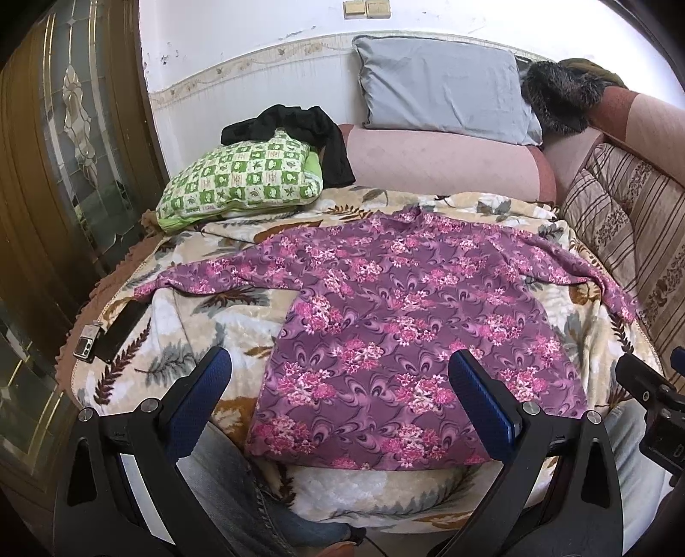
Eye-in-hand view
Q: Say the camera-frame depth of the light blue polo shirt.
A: Not in view
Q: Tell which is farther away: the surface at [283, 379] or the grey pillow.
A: The grey pillow
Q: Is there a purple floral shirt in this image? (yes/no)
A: Yes
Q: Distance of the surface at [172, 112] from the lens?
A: About 92.6cm
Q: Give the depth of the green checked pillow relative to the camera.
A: About 62.8cm
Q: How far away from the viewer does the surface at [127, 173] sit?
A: About 90.5cm
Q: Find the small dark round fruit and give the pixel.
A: Not in the image
